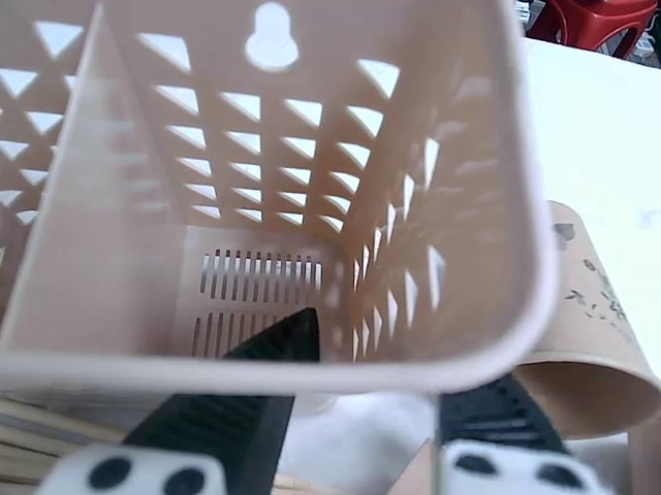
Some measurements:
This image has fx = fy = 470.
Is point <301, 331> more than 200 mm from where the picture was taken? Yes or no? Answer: no
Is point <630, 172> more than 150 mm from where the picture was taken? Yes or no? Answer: yes
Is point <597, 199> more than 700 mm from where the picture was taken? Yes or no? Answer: no
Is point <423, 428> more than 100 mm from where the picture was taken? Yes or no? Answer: yes
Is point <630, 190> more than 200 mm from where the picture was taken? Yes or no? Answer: yes
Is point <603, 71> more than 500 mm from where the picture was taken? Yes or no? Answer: no
